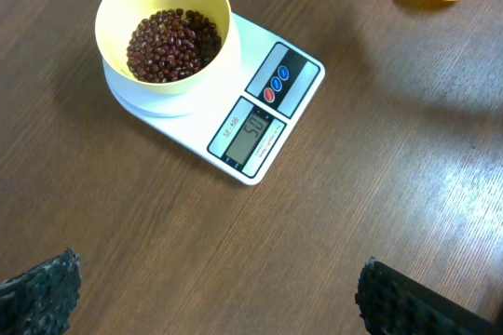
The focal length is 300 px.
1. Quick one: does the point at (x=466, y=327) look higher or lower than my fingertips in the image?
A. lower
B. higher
A
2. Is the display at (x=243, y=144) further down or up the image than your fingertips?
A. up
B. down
A
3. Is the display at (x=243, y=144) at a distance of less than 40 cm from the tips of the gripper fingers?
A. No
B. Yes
B
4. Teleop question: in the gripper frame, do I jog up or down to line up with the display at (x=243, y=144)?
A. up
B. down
B
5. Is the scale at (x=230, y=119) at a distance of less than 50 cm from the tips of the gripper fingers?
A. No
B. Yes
B
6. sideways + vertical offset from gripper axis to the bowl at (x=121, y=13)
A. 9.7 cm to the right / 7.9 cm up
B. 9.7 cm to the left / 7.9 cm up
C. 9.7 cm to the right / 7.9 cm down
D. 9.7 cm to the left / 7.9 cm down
B
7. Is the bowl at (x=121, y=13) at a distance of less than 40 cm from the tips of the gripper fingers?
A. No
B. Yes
B
